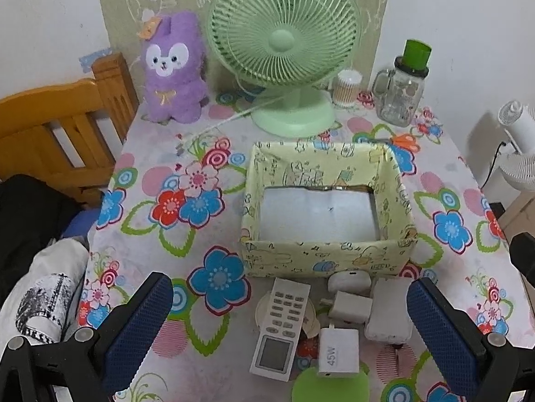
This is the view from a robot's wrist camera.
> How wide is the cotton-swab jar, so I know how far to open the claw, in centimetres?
about 6.2 cm
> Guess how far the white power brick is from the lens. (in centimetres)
about 30.5 cm
